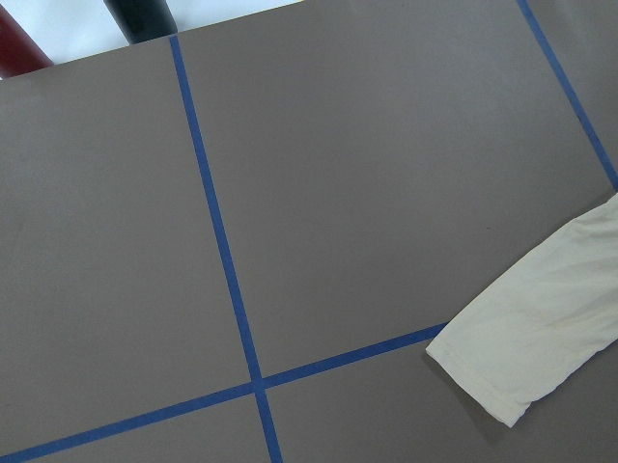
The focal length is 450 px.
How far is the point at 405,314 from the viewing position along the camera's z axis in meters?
0.42

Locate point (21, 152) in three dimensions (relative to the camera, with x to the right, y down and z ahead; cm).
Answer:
(-30.8, -8.7, 47.9)

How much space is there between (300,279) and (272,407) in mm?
120

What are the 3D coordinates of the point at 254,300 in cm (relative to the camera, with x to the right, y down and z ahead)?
(-5.3, 6.4, 43.2)

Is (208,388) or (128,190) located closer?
(208,388)

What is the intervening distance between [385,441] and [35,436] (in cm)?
31.5

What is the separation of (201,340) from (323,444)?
14.4 centimetres

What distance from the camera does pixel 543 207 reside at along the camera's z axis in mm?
450

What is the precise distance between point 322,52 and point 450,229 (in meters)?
0.24

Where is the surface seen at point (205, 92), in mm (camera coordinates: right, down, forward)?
(-115, -156, 494)

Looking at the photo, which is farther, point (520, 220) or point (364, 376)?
point (520, 220)

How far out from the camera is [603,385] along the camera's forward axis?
40.4 centimetres

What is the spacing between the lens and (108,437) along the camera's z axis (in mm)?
402

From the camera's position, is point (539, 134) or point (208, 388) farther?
point (539, 134)

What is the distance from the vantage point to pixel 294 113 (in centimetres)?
48.4

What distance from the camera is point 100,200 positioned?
0.46 m

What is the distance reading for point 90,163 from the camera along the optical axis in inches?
18.67

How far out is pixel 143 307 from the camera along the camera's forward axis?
17.03 inches

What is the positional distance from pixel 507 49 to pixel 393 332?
33.9cm

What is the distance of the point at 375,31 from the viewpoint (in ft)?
1.67

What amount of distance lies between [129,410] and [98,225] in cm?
18.3
